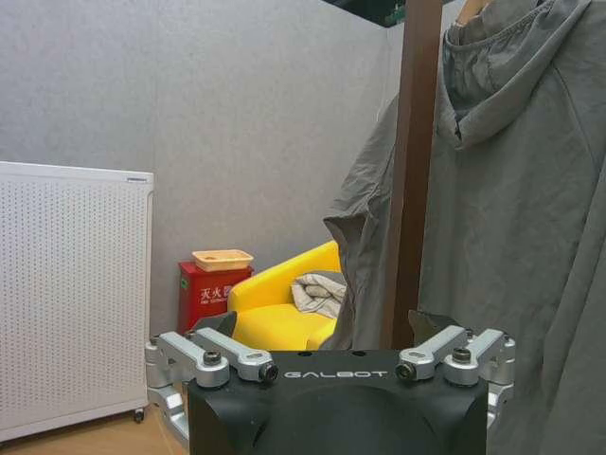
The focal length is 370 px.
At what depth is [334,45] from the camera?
2343 millimetres

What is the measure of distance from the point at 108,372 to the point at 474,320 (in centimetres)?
153.5

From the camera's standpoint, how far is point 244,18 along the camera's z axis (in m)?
2.003

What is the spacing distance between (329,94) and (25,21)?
1.562m

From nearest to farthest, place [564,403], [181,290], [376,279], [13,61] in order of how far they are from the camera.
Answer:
[564,403] < [376,279] < [13,61] < [181,290]

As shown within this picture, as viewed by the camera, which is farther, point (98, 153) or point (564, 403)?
point (98, 153)

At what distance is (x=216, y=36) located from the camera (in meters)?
1.937

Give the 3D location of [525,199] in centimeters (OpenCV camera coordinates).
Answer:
(23.0, -3.5, 38.8)

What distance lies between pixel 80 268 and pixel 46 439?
72.0 cm

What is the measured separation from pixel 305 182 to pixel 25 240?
149.7 centimetres

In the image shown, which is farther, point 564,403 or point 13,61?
point 13,61

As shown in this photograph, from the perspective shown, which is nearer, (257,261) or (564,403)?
(564,403)

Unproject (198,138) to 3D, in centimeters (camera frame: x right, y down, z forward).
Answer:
(-56.2, -49.7, 196.3)

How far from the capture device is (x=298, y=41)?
220.2 cm

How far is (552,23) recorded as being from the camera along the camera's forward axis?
1.186ft

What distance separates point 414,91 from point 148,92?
172.5cm

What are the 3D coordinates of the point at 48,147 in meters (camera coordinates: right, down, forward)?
(-1.112, -0.372, 1.603)

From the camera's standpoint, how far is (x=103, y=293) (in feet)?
4.753

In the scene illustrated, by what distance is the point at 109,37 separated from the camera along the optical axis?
167.7 centimetres

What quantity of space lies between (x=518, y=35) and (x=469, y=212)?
194 mm

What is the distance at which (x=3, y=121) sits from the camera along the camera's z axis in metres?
1.506

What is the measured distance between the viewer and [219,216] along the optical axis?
2.082 m

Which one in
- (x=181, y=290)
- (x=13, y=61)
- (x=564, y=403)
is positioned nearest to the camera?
(x=564, y=403)
